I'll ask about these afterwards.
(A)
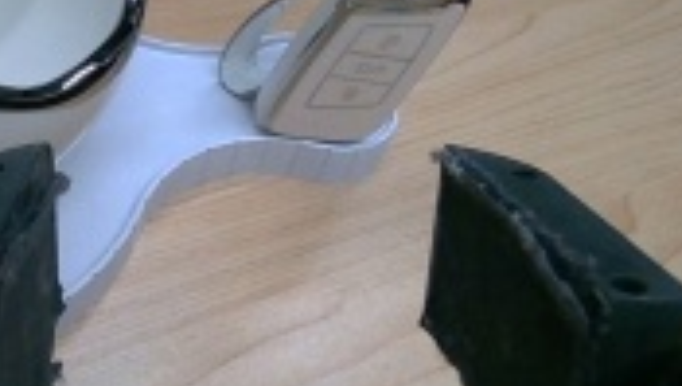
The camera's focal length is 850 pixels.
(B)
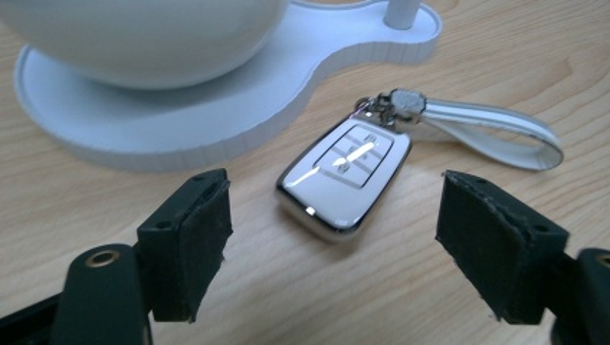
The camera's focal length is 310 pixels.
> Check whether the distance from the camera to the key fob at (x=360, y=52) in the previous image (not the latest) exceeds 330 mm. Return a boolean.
false
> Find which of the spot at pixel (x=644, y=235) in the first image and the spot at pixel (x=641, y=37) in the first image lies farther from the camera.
the spot at pixel (x=641, y=37) in the first image
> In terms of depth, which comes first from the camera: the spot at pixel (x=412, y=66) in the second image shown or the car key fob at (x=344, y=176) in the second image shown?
the car key fob at (x=344, y=176) in the second image shown
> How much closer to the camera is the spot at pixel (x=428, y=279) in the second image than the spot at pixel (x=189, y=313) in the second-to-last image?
99 mm
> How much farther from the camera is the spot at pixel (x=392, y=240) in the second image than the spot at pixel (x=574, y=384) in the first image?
62 mm
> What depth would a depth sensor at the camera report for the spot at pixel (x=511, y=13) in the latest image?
251 mm
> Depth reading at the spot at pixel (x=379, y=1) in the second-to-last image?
231 mm
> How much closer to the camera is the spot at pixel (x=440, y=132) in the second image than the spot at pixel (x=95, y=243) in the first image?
41 mm
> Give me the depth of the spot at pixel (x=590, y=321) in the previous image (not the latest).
77 mm
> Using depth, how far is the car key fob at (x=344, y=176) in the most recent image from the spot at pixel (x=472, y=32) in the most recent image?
183 mm
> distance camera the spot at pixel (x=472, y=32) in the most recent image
234 mm
